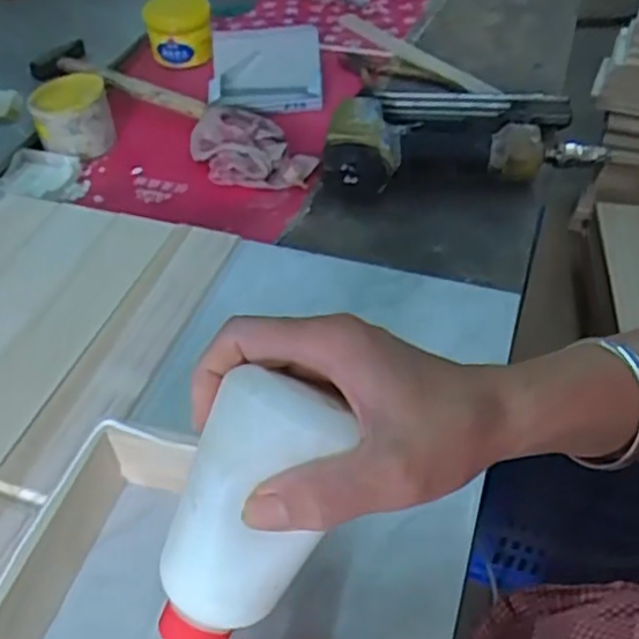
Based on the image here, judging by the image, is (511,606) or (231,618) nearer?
(231,618)

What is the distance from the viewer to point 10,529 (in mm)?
401

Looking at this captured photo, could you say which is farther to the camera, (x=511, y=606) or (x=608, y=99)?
(x=608, y=99)

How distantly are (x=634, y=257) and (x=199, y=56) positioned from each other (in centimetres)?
61.8

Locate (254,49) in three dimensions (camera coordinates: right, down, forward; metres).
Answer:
(-0.078, -0.324, 0.840)

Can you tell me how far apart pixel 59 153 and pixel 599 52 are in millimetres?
2274

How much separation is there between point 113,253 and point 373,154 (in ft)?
0.788

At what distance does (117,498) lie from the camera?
0.416 metres

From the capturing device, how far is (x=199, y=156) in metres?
0.708

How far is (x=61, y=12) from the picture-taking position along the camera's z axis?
1086 mm

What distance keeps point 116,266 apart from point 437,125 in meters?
0.332

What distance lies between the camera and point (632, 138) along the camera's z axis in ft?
2.885

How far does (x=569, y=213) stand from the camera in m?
0.999

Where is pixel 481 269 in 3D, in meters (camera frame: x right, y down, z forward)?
(0.138, -0.042, 0.593)

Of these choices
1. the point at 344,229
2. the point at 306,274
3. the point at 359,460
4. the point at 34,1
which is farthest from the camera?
the point at 34,1

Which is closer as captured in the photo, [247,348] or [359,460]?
[359,460]

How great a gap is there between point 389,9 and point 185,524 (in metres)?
0.862

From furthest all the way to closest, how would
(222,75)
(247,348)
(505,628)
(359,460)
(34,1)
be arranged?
(34,1) > (222,75) > (505,628) > (247,348) > (359,460)

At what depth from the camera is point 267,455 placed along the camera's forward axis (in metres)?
0.252

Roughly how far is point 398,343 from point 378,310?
0.782 feet

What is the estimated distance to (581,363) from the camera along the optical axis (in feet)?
0.998

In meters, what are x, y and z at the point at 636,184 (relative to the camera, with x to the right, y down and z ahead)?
(0.405, -0.172, 0.896)

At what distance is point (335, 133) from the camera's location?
61.6 cm
